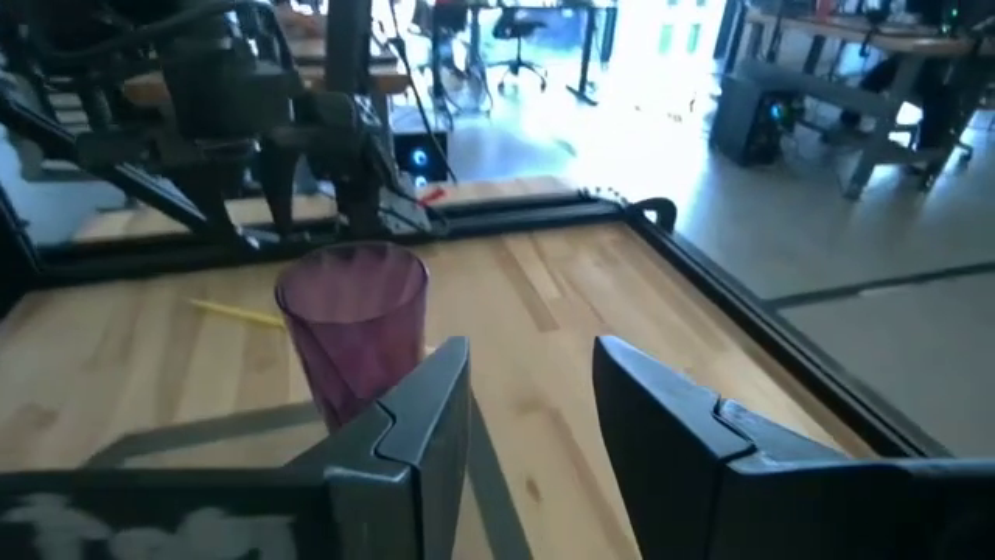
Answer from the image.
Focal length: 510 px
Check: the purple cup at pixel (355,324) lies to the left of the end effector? Yes
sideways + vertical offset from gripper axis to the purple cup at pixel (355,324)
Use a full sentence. The in-plane displacement from the gripper axis to the purple cup at pixel (355,324) amounts to 3.4 inches left and 2.5 inches down.
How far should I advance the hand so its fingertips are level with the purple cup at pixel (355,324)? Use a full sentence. Projected onto the approach axis, the distance from the fingertips to the purple cup at pixel (355,324) comes to 5.9 inches.
